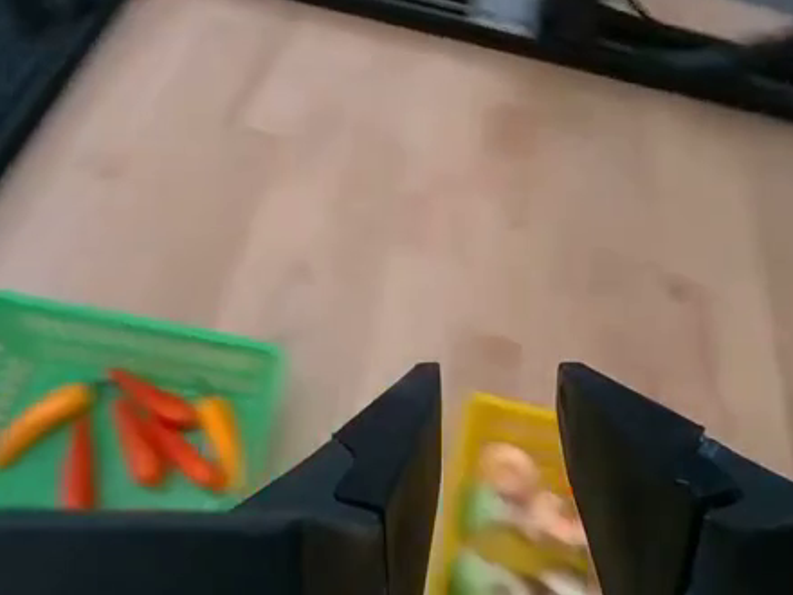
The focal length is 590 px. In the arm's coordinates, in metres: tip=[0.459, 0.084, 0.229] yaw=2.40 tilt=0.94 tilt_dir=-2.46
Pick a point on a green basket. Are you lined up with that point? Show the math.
Green basket: at (29, 345)
Going straight down, the gripper lands at: (383, 576)
Gap right in the picture ≈ -0.192 m
Gap up in the picture ≈ 0.100 m
Picture right, in the arm's axes = (cos(yaw), sin(yaw)) = (cos(2.40), sin(2.40)) = (-0.737, 0.675)
Picture up, in the arm's axes = (-sin(yaw), cos(yaw)) = (-0.675, -0.737)
Move = gap right × picture right + gap up × picture up = -0.192 × (-0.737, 0.675) + 0.100 × (-0.675, -0.737) = (0.074, -0.203) m
Target = tip + move = (0.459, 0.084) + (0.074, -0.203) = (0.533, -0.119) m
Distance to move = √(0.074² + (-0.203)²) = 0.216 m
Lined up (within 0.02 m)? 0.216 ≥ 0.02, so no
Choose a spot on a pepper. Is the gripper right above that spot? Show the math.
Pepper: at (65, 402)
Going straight down, the gripper lands at: (383, 576)
Gap right in the picture ≈ -0.167 m
Gap up in the picture ≈ 0.072 m
Picture right, in the arm's axes = (cos(yaw), sin(yaw)) = (cos(2.40), sin(2.40)) = (-0.737, 0.675)
Picture up, in the arm's axes = (-sin(yaw), cos(yaw)) = (-0.675, -0.737)
Move = gap right × picture right + gap up × picture up = -0.167 × (-0.737, 0.675) + 0.072 × (-0.675, -0.737) = (0.074, -0.166) m
Target = tip + move = (0.459, 0.084) + (0.074, -0.166) = (0.533, -0.082) m
Distance to move = √(0.074² + (-0.166)²) = 0.182 m
Lined up (within 0.02 m)? 0.182 ≥ 0.02, so no
